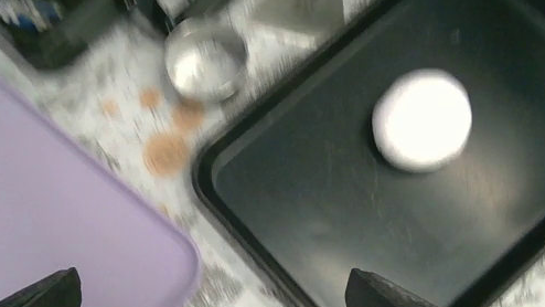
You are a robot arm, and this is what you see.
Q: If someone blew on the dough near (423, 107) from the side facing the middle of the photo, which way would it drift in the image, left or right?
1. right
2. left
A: 1.
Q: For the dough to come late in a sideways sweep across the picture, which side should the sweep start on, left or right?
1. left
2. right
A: 1.
